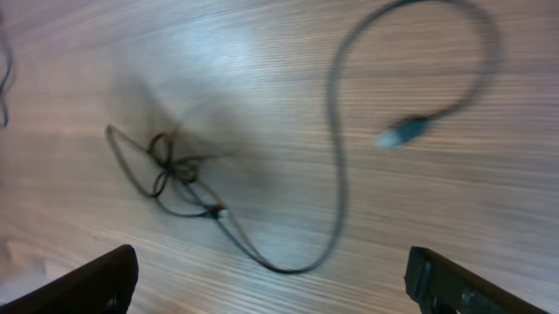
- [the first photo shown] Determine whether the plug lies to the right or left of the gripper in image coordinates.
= right
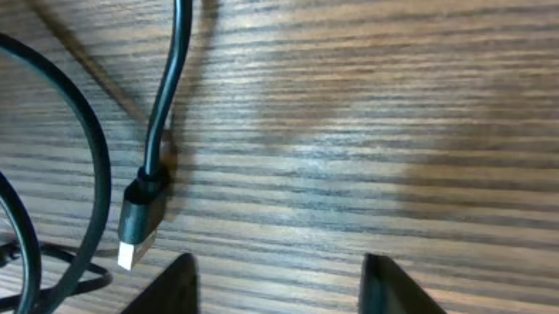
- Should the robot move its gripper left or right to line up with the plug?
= left
